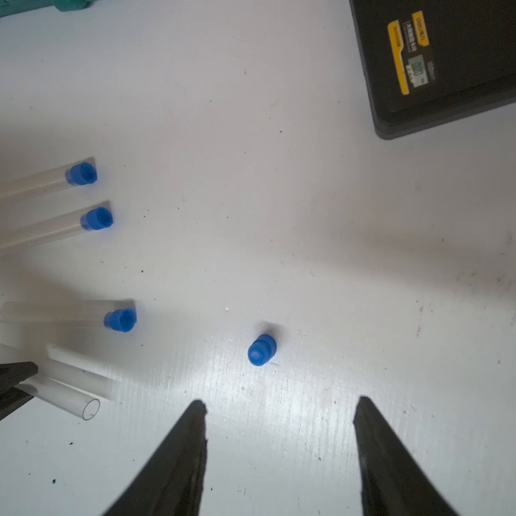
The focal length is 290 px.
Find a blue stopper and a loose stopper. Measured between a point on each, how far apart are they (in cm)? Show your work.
Blue stopper: at (120, 320), depth ≈ 22.4 cm
Loose stopper: at (261, 350), depth ≈ 18.7 cm
Gap across the image ≈ 11.1 cm
Depth gap = 22.4 − 18.7 = 3.7 cm
Distance = √(gap across the image² + depth gap²) = √(11.1² + 3.7²) = 11.7 cm
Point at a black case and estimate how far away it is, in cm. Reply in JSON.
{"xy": [471, 62], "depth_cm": 14.8}
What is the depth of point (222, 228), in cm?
21.3
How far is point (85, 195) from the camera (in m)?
0.25
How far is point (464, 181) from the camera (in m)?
0.17
